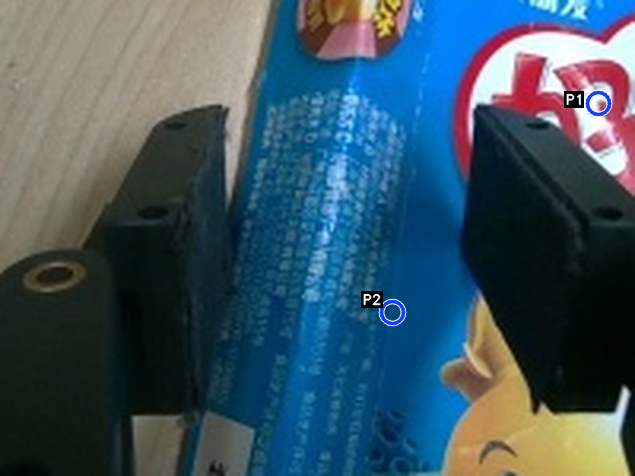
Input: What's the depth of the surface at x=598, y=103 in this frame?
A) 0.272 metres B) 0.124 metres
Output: B
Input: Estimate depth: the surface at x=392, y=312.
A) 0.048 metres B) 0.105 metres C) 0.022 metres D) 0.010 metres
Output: B
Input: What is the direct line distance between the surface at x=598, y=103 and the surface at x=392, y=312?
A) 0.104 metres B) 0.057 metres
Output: B
